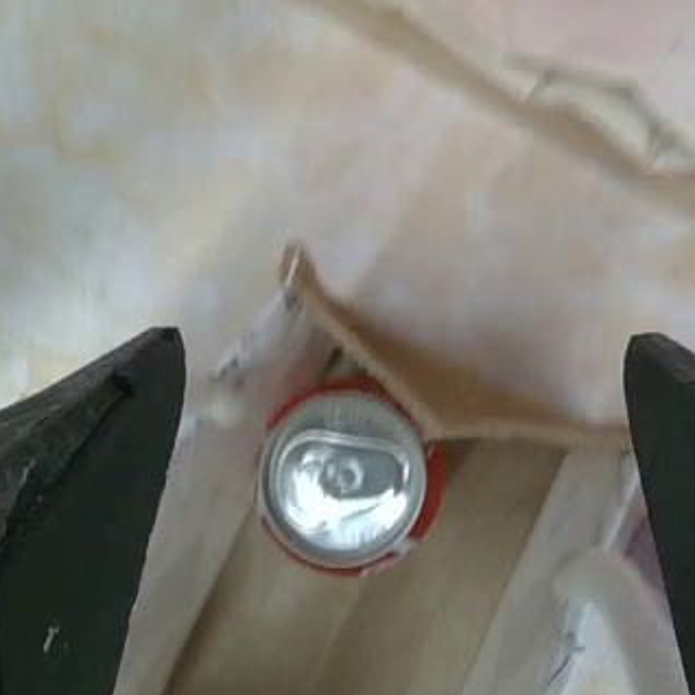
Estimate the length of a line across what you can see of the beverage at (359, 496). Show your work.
True size ~ 6.1 cm
Edge pixels: (278, 415), (411, 548)
Size in the image = sqrt((411 - 278)**2 + (548 - 415)**2) = 188 px
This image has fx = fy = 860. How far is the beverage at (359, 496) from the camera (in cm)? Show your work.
Distance = focal length * true size / size in the image = 860 * 6.1 / 188 = 27.9 cm
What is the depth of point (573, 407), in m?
0.393
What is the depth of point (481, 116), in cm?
42.4
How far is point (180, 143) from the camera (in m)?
0.421
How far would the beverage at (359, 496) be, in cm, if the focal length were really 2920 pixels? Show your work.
Distance = focal length * true size / size in the image = 2920 * 6.1 / 188 = 94.7 cm
